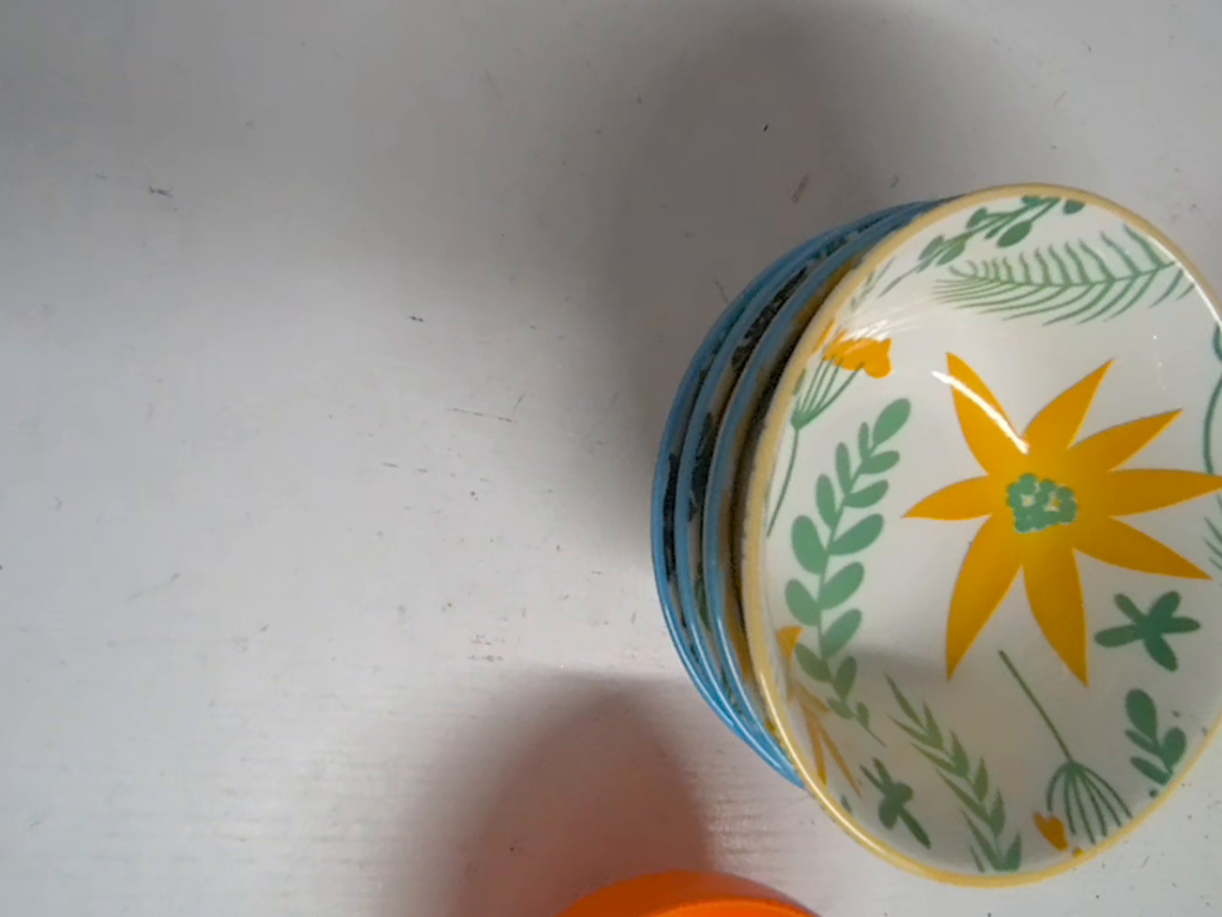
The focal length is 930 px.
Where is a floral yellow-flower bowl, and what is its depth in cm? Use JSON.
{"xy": [1007, 476], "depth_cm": 22.1}
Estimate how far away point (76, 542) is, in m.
0.210
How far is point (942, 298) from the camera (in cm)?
19.7
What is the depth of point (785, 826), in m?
0.273
